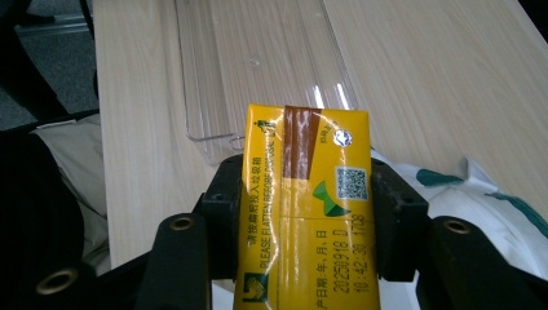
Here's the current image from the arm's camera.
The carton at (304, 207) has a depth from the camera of 7.6 centimeters.
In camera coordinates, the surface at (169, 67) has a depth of 34.9 centimeters.
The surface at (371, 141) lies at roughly 32.7 centimeters from the camera.
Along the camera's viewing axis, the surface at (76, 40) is 110.9 centimeters out.
